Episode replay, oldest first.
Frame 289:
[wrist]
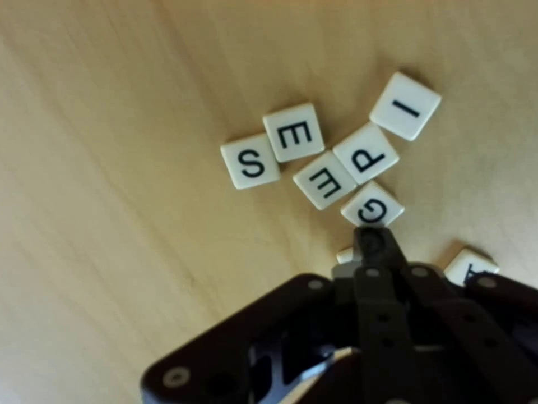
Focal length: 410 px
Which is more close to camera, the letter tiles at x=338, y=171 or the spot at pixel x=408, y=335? the spot at pixel x=408, y=335
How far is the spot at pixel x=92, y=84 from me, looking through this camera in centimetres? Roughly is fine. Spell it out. fifteen centimetres
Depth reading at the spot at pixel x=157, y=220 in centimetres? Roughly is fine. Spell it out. eighteen centimetres
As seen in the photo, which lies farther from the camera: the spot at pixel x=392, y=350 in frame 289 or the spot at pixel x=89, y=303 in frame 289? the spot at pixel x=89, y=303 in frame 289
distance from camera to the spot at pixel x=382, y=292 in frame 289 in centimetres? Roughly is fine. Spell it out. eleven centimetres
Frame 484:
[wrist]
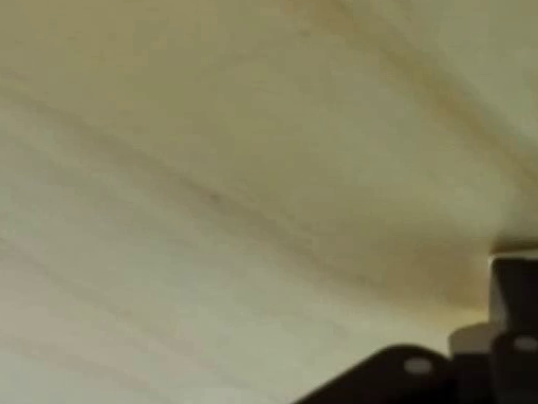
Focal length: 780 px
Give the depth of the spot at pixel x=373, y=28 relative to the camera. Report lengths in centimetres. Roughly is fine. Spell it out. fourteen centimetres
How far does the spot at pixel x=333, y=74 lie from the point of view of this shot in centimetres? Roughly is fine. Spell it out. fifteen centimetres
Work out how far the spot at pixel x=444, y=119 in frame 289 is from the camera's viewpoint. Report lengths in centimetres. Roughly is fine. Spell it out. fifteen centimetres
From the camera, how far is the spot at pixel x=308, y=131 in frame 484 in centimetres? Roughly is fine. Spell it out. fifteen centimetres
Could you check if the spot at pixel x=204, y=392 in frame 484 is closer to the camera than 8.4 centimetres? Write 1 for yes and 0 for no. 0
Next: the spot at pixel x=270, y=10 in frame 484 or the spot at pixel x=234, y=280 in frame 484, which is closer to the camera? the spot at pixel x=270, y=10 in frame 484
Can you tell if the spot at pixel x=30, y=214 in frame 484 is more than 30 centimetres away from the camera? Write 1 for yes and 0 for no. 0
